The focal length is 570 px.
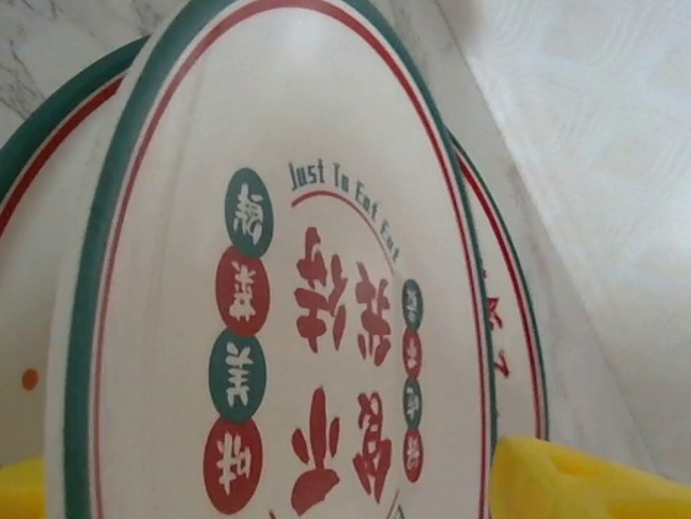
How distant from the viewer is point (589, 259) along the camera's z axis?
32.1cm

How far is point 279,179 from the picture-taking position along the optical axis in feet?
0.426

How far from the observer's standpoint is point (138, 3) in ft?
0.504

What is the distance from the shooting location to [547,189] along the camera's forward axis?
12.11 inches

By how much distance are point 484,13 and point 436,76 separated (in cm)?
3.9

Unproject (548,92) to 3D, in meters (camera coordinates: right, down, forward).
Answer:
(0.096, -0.079, 0.277)

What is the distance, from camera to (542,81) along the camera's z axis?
27.5 cm

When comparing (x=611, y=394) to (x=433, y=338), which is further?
(x=611, y=394)

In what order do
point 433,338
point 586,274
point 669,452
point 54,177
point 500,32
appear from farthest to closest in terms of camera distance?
1. point 669,452
2. point 586,274
3. point 500,32
4. point 433,338
5. point 54,177

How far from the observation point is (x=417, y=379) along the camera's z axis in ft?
0.578

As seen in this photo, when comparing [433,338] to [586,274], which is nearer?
[433,338]

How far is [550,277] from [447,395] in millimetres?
152

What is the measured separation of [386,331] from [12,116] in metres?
0.108

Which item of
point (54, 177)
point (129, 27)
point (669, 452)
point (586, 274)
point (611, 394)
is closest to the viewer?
point (54, 177)

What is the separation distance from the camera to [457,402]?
0.628ft

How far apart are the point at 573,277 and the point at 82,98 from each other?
288 millimetres

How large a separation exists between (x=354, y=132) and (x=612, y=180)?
18.4 cm

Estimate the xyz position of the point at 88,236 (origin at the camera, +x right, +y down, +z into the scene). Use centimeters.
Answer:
(-2.8, -0.3, 6.1)

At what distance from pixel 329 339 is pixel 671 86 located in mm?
201

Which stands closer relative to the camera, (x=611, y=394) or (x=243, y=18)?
(x=243, y=18)

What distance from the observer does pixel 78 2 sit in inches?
5.55

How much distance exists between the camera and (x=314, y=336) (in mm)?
140

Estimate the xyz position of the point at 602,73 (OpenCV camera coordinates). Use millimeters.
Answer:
(114, -82, 261)
